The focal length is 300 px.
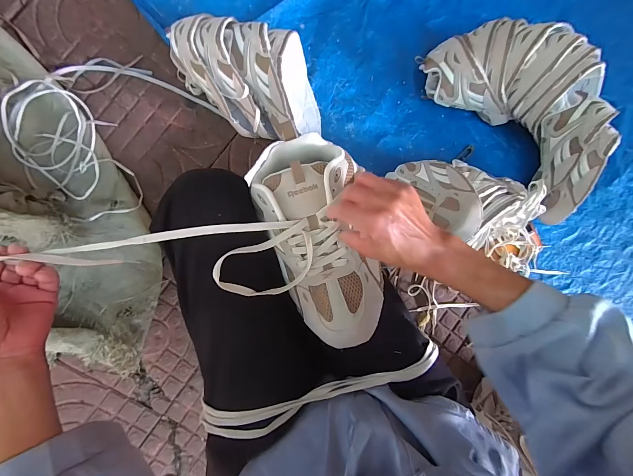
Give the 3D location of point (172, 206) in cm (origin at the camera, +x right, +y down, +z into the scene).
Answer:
(-15.1, -3.3, 31.7)

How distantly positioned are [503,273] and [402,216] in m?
0.115

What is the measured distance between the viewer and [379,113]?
28.79 inches

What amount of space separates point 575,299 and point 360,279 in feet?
0.649

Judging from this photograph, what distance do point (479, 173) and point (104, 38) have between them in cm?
86.4

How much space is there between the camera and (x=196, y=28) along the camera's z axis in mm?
558

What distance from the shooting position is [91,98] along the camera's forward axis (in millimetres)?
671

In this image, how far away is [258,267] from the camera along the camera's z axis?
339 millimetres

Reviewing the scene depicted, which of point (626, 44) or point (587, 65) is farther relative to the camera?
point (626, 44)

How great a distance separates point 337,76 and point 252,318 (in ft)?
2.055

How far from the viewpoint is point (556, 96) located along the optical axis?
60.0 cm

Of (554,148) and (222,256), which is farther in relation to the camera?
(554,148)

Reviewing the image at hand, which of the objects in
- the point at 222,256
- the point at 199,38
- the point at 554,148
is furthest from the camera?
the point at 554,148

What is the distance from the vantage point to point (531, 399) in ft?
1.017

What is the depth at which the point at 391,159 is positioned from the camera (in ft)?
2.432

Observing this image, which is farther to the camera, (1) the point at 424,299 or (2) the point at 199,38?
(1) the point at 424,299

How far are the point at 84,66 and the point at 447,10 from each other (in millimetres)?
870

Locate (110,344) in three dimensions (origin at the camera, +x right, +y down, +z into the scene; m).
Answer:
(-0.357, 0.184, 0.526)

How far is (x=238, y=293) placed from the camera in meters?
0.320

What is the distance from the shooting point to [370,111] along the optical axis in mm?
730

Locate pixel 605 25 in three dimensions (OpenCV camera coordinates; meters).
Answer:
(0.774, -0.568, 0.794)

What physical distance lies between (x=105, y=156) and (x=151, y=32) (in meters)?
0.298

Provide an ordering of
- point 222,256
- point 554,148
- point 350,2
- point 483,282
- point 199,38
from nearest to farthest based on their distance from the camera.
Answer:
point 483,282, point 222,256, point 199,38, point 554,148, point 350,2
